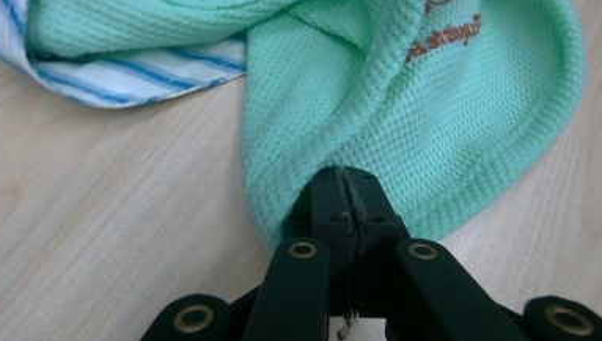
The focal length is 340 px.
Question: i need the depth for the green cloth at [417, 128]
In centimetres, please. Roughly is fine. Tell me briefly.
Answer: The z-distance from the camera to the green cloth at [417, 128] is 10 cm.

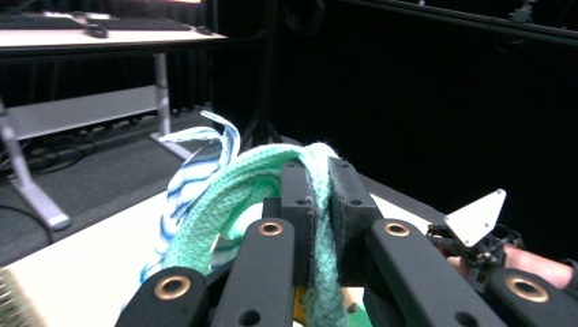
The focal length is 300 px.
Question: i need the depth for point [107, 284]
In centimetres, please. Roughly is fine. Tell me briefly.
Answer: The z-distance from the camera to point [107, 284] is 38 cm.

